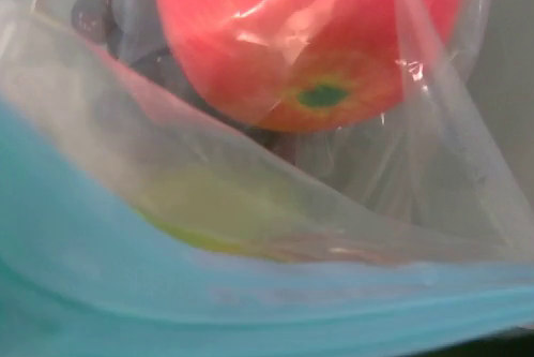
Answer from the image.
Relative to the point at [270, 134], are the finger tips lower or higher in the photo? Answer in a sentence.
The finger tips are lower in the photo.
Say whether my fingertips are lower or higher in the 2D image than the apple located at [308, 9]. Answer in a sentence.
In the 2D image, the fingertips appear lower than the apple located at [308, 9].
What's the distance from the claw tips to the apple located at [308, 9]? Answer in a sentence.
It's 7.9 cm.
